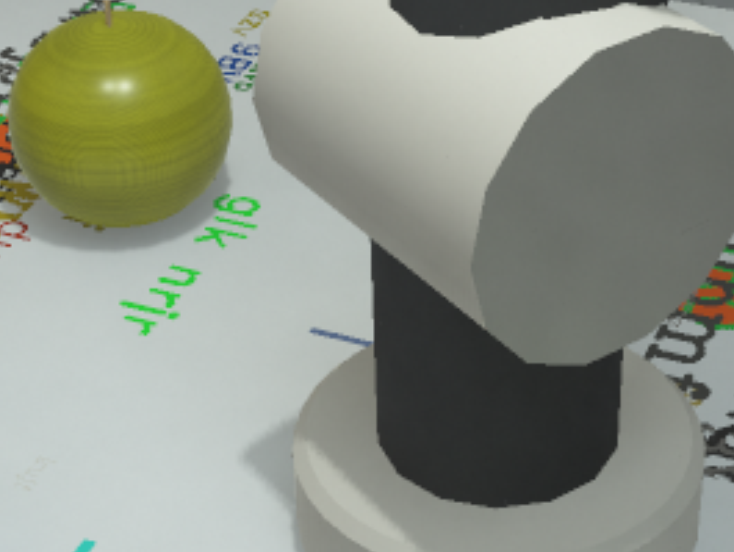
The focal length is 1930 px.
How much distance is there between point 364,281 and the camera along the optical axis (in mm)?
698

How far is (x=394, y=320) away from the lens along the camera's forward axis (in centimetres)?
52.4

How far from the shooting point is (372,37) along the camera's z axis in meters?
0.49

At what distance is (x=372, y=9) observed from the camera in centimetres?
48.9

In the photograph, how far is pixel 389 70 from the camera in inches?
18.88

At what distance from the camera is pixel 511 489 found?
53.9 cm

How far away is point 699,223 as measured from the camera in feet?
1.63

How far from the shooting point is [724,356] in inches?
25.76

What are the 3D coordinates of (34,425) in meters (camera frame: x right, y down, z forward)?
(-0.110, 0.049, 0.635)

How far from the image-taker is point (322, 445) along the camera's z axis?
567 millimetres
